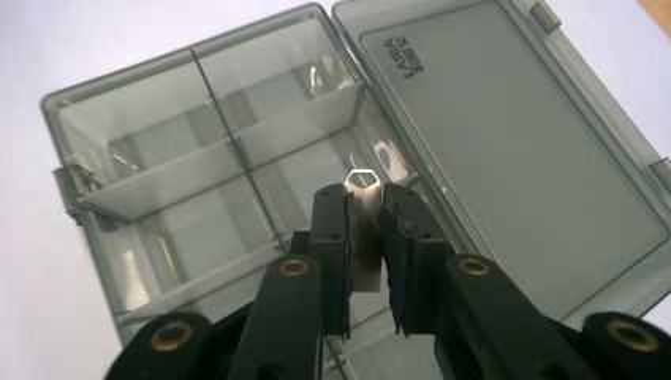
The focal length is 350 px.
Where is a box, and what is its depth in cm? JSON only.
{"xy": [443, 94], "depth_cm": 20.4}
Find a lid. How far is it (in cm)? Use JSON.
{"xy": [534, 152], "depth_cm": 19.7}
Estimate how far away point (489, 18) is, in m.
0.22
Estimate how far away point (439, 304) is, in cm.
7.4
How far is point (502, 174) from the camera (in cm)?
19.2
